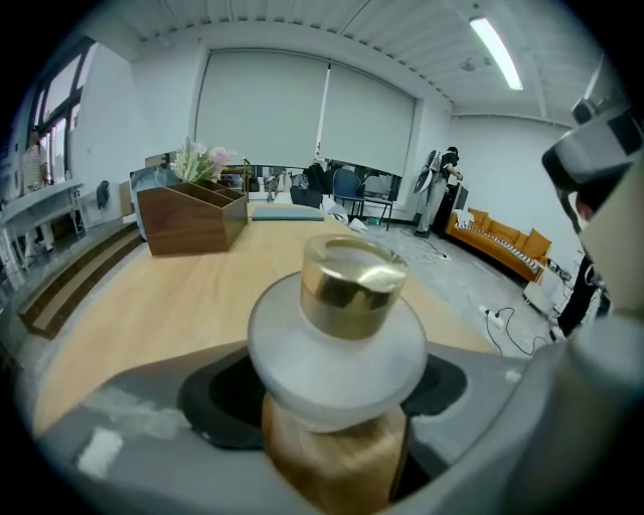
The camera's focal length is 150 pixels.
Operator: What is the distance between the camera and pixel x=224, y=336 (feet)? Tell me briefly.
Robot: Looking through the camera, pixel x=224, y=336 is about 0.4 feet away.
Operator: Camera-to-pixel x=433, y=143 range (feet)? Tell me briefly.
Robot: Looking through the camera, pixel x=433, y=143 is about 6.6 feet away.
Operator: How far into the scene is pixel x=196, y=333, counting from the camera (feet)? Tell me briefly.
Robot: From the viewpoint of this photo, pixel x=196, y=333 is 0.3 feet away.
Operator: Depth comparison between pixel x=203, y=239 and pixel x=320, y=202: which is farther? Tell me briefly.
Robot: Comparing pixel x=320, y=202 and pixel x=203, y=239, the more distant object is pixel x=320, y=202.
